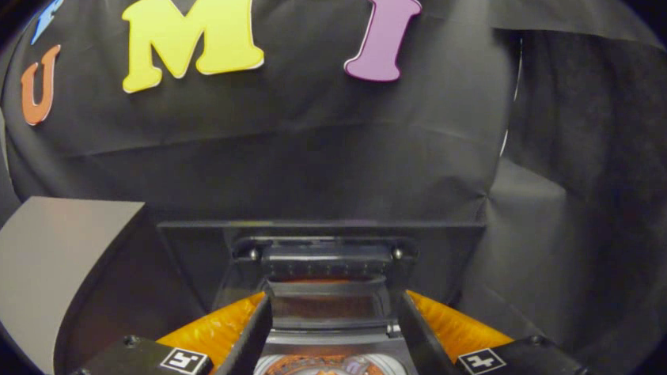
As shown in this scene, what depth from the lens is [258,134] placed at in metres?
0.573

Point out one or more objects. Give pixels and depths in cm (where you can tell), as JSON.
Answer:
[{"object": "grey box", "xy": [55, 267]}, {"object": "lid", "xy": [324, 259], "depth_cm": 22.1}, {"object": "little square black-and-white tag", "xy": [183, 361], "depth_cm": 5.5}]

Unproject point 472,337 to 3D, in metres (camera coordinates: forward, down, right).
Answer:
(0.080, 0.075, 0.061)

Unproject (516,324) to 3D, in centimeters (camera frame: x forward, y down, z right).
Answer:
(47.0, 43.9, 51.8)

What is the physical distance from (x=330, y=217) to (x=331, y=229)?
0.531 m

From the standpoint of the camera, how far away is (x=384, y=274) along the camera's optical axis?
0.245m

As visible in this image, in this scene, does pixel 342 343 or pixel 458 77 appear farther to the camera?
pixel 458 77

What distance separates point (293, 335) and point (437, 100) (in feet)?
2.100

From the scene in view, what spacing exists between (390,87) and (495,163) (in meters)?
0.356

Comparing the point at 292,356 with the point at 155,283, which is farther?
the point at 292,356

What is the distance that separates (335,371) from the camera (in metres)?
0.325

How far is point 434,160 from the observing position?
2.067ft

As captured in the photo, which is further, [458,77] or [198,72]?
[458,77]

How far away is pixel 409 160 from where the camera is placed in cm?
65.8

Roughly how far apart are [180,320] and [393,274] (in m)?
0.322

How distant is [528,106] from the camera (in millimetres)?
462

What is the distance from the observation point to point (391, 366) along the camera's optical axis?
1.061ft

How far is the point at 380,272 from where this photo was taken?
0.235 metres
